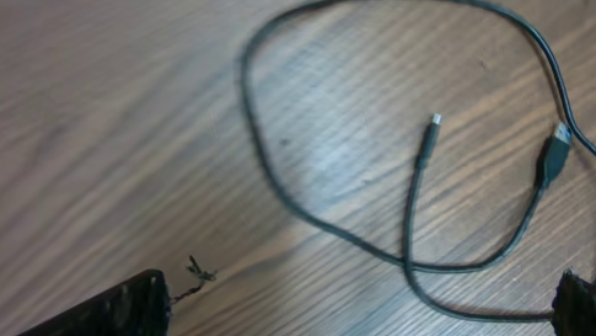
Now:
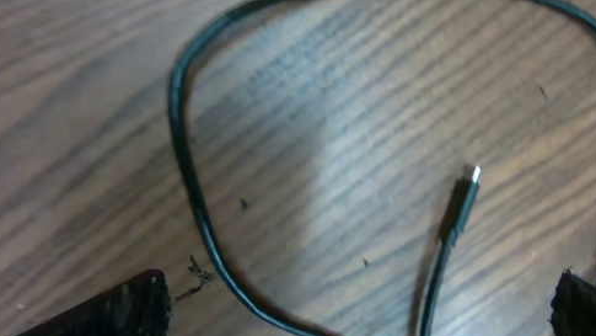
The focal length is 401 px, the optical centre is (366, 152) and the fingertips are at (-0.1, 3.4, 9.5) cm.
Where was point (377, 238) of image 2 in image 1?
[372, 165]
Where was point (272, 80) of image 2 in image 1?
[300, 63]
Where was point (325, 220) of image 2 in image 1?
[337, 153]
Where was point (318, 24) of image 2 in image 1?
[328, 26]
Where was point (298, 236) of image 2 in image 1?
[319, 163]
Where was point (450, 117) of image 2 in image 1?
[419, 84]
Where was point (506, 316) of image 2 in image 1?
[467, 222]
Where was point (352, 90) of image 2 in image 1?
[352, 68]
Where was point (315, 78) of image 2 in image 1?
[328, 61]
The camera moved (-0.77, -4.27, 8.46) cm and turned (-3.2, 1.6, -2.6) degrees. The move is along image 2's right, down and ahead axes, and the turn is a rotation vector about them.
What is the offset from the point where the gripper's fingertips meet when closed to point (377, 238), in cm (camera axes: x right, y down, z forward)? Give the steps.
In image 1: (372, 165)
Lens distortion: small
Without the rotation = (372, 165) rotated by (3.2, -1.6, 2.6) degrees = (361, 143)
Parallax in y = 143 - 238 = -95 px
Pixels from centre = 143 - 152 = -9 px
Depth = (focal length * move down - pixels from centre * move ahead) / parallax = (401 * (-4.27) - (-9) * 8.46) / (-95) = (-1712.27 - (-76.14)) / (-95) = -1636.13 / (-95) = 17.2 cm
Right of the camera = (x - centre x) * depth / focal length = (377 - 366) * 17.2 / 401 = 0.5 cm
Down from the camera = (y - centre y) * depth / focal length = (238 - 152) * 17.2 / 401 = 3.7 cm
Offset = (right, down, depth) - fingertips = (0.5, 3.7, 17.2) - (-0.1, 3.4, 9.5) = (0.6, 0.3, 7.7) cm
Is that point where the fingertips would close? no
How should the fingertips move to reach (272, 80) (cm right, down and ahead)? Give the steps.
In image 1: (300, 63)
Lens distortion: small
Without the rotation = (300, 63) rotated by (3.2, -1.6, 2.6) degrees = (292, 35)
Parallax in y = 35 - 80 = -45 px
Pixels from centre = 35 - 152 = -117 px
Depth = (focal length * move down - pixels from centre * move ahead) / parallax = (401 * (-4.27) - (-117) * 8.46) / (-45) = (-1712.27 - (-989.82)) / (-45) = -722.45 / (-45) = 16.1 cm
Right of the camera = (x - centre x) * depth / focal length = (272 - 366) * 16.1 / 401 = -3.8 cm
Down from the camera = (y - centre y) * depth / focal length = (80 - 152) * 16.1 / 401 = -2.9 cm
Offset = (right, down, depth) - fingertips = (-3.8, -2.9, 16.1) - (-0.1, 3.4, 9.5) = (-3.7, -6.3, 6.6) cm
Is that point where the fingertips would close? no
